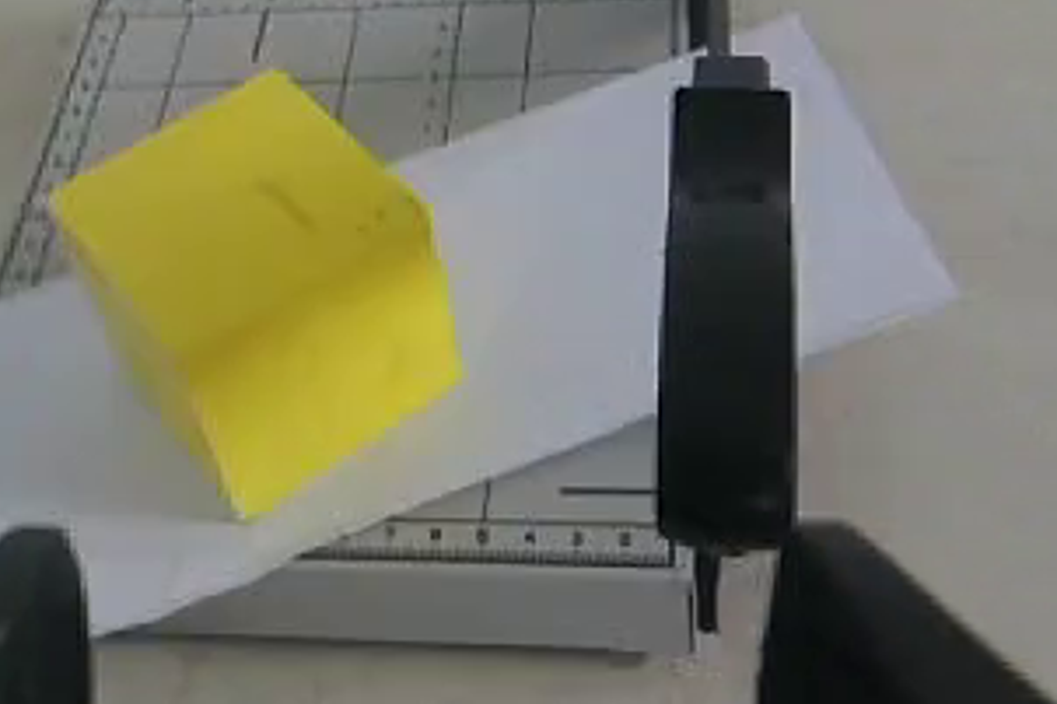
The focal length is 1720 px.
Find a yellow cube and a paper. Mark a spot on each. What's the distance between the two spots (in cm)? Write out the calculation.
Yellow cube: at (257, 260), depth ≈ 34.6 cm
Paper: at (547, 204), depth ≈ 42.2 cm
Offset in the image plane ≈ 6.4 cm
Depth offset = 42.2 − 34.6 = 7.6 cm
Straight-line distance = √(offset in the image plane² + depth offset²) = √(6.4² + 7.6²) = 9.9 cm
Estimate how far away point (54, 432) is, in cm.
39.7
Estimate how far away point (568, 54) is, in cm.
46.1
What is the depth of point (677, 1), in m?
0.470
